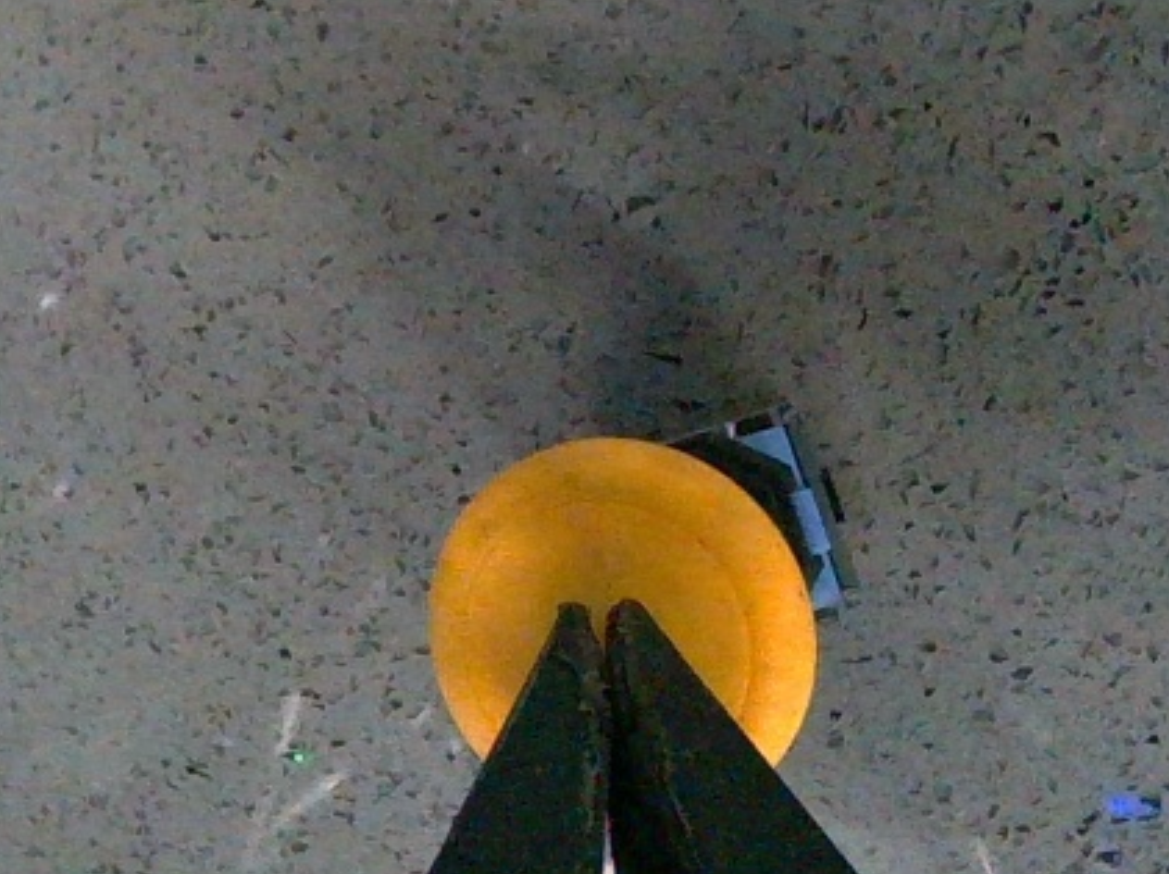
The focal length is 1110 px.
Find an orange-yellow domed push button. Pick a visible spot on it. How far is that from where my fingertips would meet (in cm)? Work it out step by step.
Where the fingertips would meet: at (601, 636), depth ≈ 10.0 cm
Orange-yellow domed push button: at (598, 525), depth ≈ 9.8 cm
Forward = object depth − fingertip depth = 9.8 − 10.0 = -0.2 cm
Right of the fingertips ≈ 0.0 cm
Down from the fingertips ≈ -1.0 cm
Distance = √(forward² + right² + down²) = √((-0.2)² + 0.0² + (-1.0)²) = 1.0 cm
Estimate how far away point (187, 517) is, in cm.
19.4
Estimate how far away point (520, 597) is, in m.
0.10
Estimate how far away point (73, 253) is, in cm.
20.0
